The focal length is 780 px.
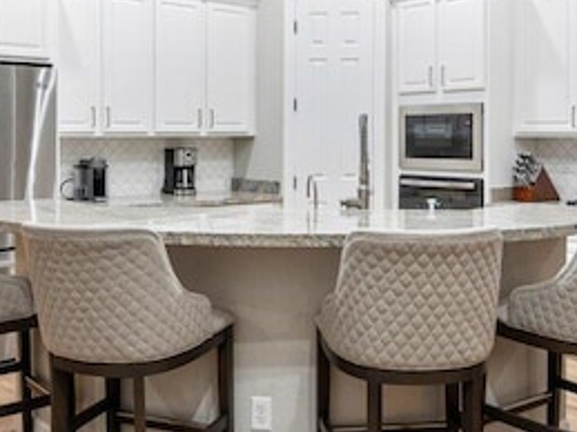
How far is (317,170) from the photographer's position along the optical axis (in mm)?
5914

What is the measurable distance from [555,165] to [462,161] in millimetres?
730

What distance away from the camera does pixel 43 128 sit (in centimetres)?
462

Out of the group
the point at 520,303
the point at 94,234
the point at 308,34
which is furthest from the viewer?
the point at 308,34

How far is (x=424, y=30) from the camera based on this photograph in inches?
218

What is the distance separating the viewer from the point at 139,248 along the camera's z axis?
2227mm

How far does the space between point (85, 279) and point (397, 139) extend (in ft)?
12.8

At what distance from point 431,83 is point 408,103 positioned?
0.26 meters

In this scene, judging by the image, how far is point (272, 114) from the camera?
6053mm

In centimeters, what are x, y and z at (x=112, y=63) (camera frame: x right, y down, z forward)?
(-124, -108, 537)

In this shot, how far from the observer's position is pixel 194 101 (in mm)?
5847

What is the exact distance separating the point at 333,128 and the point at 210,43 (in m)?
1.15

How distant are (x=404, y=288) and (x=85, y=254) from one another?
89 centimetres

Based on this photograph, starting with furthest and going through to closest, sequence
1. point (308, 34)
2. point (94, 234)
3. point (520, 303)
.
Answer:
1. point (308, 34)
2. point (520, 303)
3. point (94, 234)

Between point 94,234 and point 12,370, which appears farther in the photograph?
point 12,370

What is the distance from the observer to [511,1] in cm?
528

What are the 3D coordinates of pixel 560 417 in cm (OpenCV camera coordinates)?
(107, 78, 318)

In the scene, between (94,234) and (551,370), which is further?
(551,370)

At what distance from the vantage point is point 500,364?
9.74ft

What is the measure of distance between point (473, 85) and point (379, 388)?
344cm

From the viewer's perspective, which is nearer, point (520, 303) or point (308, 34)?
point (520, 303)

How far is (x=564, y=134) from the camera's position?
5.17 m

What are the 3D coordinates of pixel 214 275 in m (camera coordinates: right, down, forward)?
(-0.26, 0.20, 2.80)
